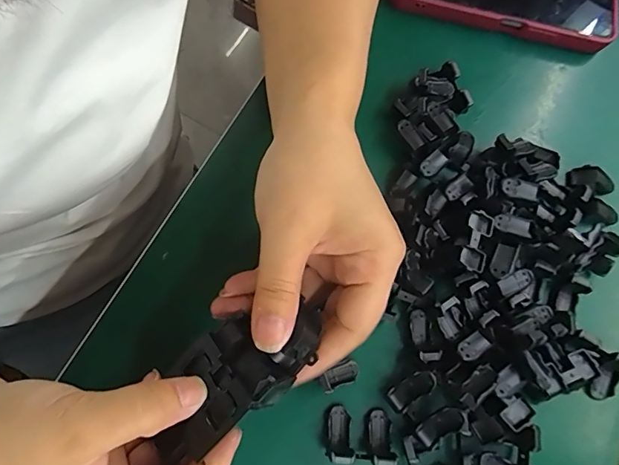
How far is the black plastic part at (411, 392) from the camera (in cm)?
24.5
